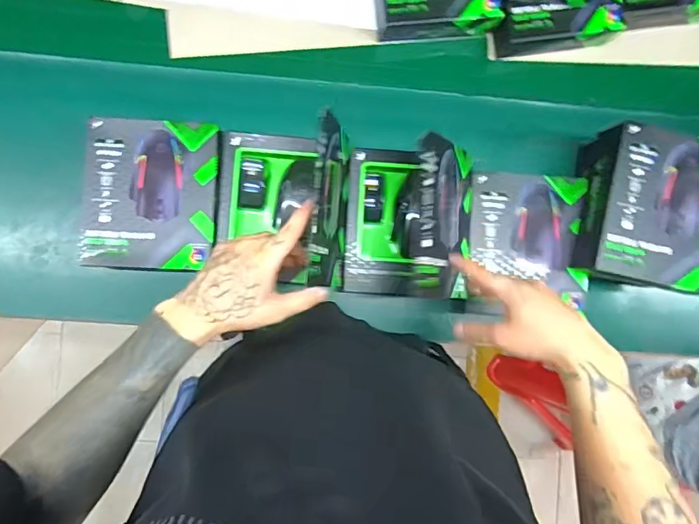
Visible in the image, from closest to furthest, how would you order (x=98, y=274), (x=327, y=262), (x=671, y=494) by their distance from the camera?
(x=671, y=494) → (x=327, y=262) → (x=98, y=274)

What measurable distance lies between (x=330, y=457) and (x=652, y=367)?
836mm

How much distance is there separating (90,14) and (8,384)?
0.976 metres

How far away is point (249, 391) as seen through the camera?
1.166 feet

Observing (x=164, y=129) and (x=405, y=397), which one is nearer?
(x=405, y=397)

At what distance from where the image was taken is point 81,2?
0.743 m

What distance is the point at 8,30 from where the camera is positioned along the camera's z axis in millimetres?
717

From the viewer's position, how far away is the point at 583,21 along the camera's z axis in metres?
0.624

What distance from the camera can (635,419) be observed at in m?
0.397

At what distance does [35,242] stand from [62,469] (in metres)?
0.369

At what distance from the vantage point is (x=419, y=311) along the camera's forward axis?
25.94 inches

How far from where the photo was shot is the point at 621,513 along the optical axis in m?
0.371

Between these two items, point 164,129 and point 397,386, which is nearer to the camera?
point 397,386

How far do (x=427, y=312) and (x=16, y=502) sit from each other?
49.8 centimetres

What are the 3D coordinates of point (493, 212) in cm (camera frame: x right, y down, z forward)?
(18.2, -6.3, 60.2)

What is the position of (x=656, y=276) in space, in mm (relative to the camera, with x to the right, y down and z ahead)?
(362, 17, 573)

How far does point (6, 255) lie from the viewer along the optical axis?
577 millimetres

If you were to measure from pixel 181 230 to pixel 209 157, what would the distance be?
0.318 feet

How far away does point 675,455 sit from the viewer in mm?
845

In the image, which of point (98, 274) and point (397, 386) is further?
point (98, 274)

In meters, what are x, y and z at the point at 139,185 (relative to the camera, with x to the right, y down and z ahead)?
(-0.257, -0.093, 0.549)

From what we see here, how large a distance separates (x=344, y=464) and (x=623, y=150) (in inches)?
19.73

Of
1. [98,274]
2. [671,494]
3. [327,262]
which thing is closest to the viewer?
[671,494]
